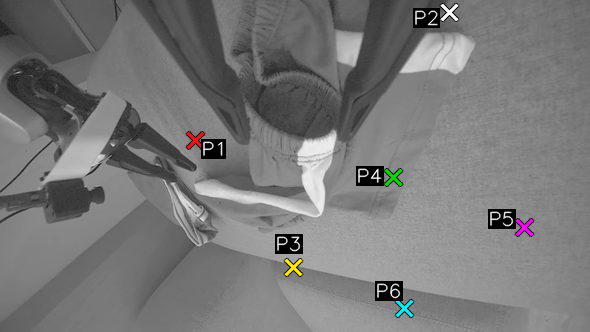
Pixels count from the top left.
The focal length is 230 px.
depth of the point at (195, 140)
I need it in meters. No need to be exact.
0.30
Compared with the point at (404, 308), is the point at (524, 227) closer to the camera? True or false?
True.
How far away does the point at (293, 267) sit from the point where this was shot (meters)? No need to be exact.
0.62
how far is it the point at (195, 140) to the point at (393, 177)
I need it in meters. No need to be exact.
0.25
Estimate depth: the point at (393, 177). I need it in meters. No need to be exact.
0.18
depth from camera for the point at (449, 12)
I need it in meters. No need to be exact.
0.12
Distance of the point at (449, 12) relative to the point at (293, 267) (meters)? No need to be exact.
0.64
